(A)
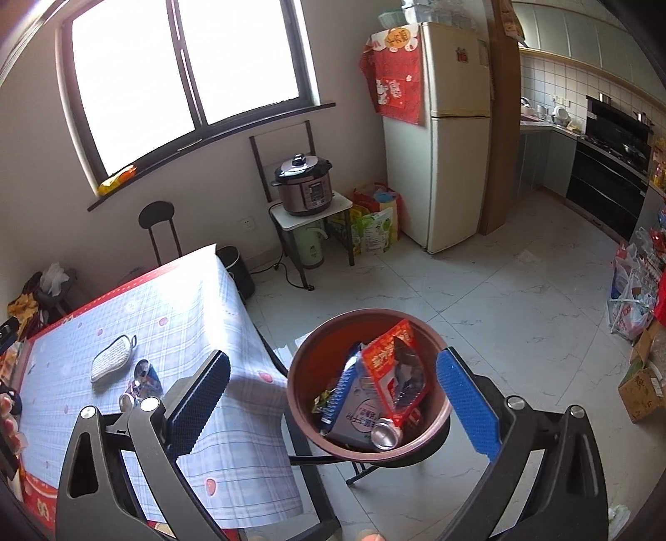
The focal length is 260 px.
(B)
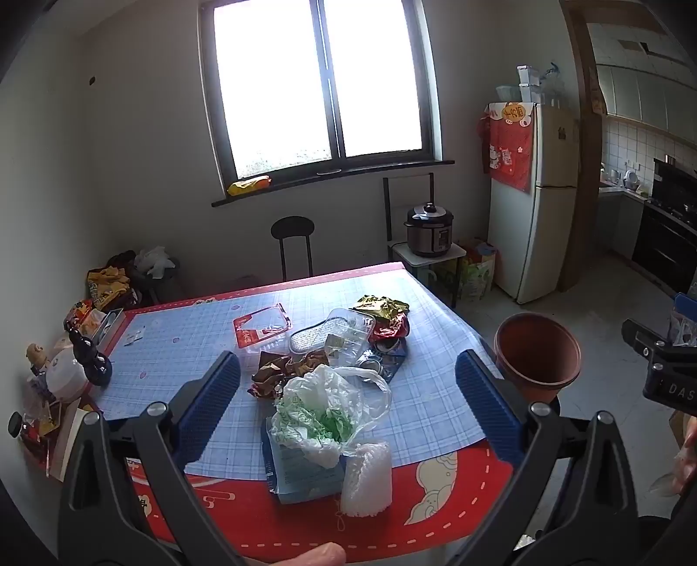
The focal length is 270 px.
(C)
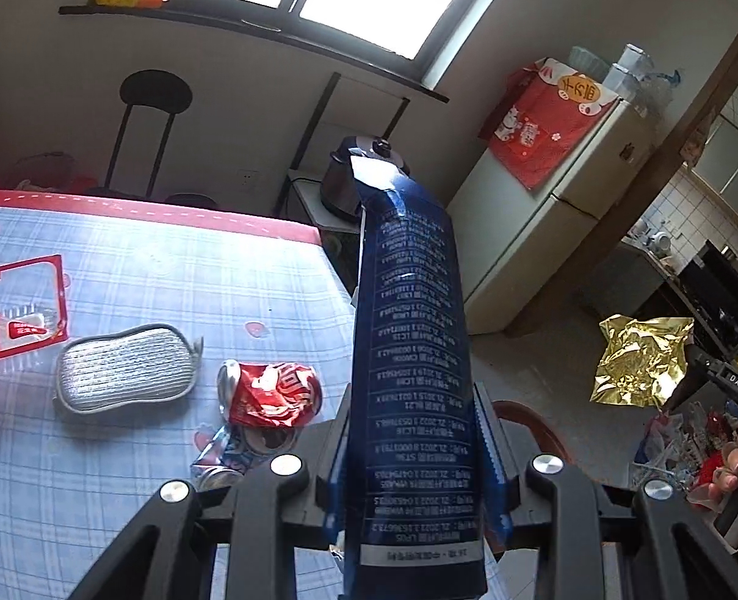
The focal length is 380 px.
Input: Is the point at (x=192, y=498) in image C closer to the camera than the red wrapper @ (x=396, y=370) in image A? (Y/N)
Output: Y.
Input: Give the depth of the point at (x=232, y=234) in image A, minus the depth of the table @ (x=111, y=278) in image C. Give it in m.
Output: 1.14 m.
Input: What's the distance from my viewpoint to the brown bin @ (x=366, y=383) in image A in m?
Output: 0.38 m.
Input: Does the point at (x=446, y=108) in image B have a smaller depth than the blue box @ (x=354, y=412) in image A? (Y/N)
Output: N.
